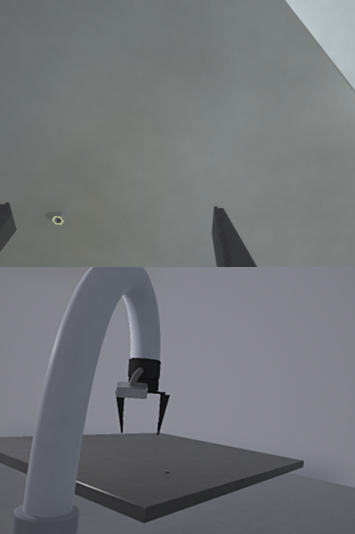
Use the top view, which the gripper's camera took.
> Can you tell how far the nut near (x=58, y=220) is from the camera? Answer in centimeters. A rough figure will do.
25 cm
> Can you tell how far pixel (x=108, y=157) is from the camera? Answer in centimeters. A rough figure will do.
23 cm
> Can you tell how far pixel (x=202, y=134) is from the camera? Answer in centimeters. A rough figure will do.
21 cm
> Can you tell how far pixel (x=134, y=138) is from the camera? Answer in centimeters. A rough figure will do.
22 cm
> Can you tell how far pixel (x=202, y=210) is from the camera? Answer in centimeters. A rough figure will do.
24 cm
